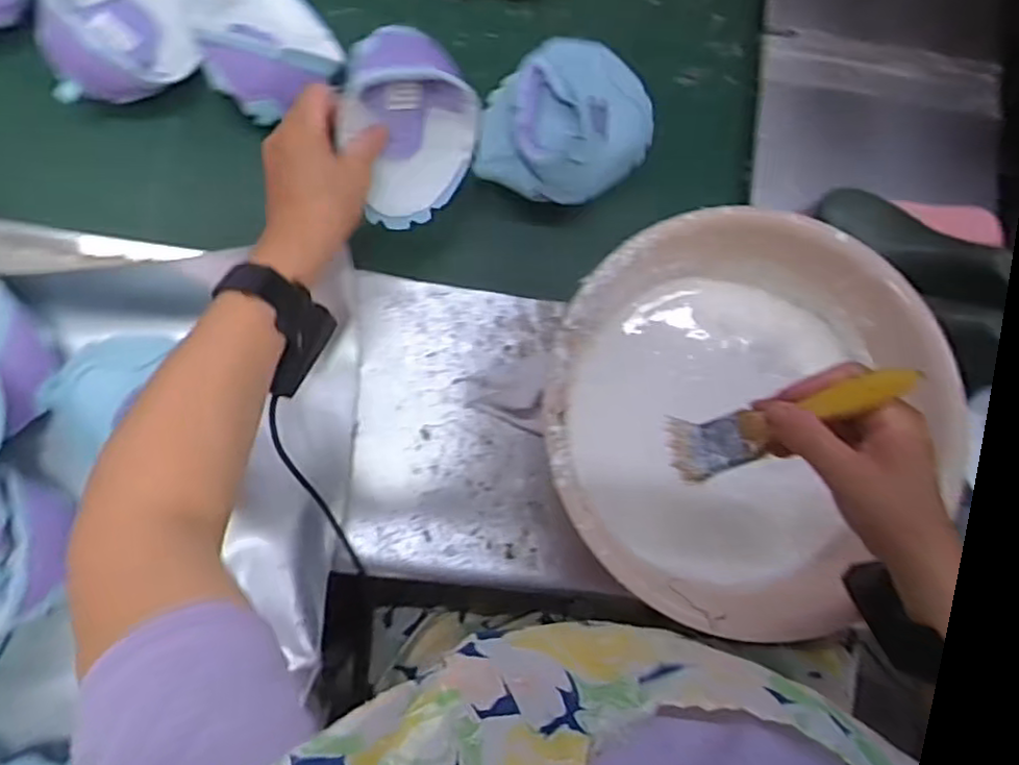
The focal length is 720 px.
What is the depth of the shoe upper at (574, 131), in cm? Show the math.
Edges: (480, 122), (654, 122)
Actual size ≈ 15.4 cm
Size in pixels = 654 - 480 = 174 px
Depth = focal length * actual size / size in pixels = 720 * 15.4 / 174 = 63.7 cm
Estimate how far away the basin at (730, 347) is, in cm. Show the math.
Edges: (749, 206), (749, 642)
Actual size ≈ 34.8 cm
Size in pixels = 642 - 206 = 436 px
Depth = focal length * actual size / size in pixels = 720 * 34.8 / 436 = 57.5 cm
